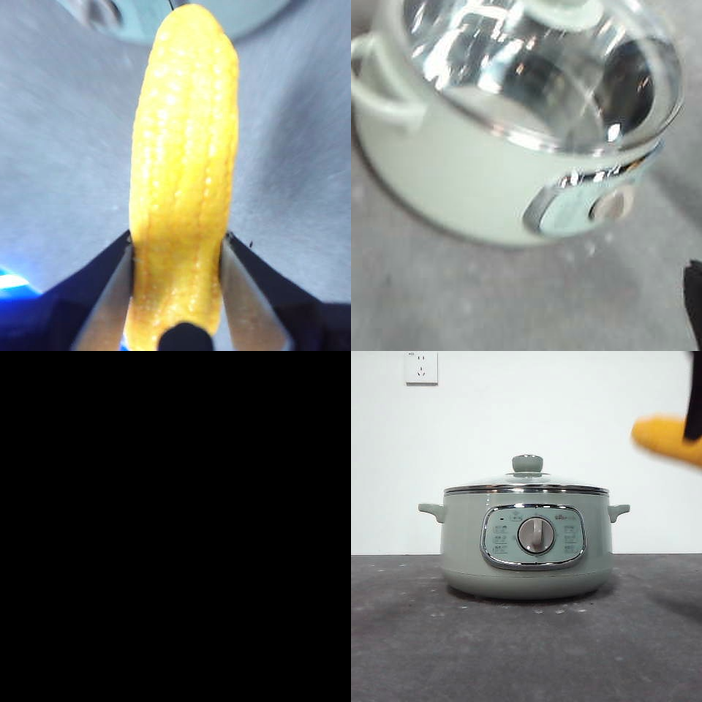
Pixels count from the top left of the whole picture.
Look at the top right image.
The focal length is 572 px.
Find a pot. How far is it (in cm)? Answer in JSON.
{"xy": [496, 167], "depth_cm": 36.8}
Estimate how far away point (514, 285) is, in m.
0.449
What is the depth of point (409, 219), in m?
0.456
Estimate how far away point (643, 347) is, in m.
0.450
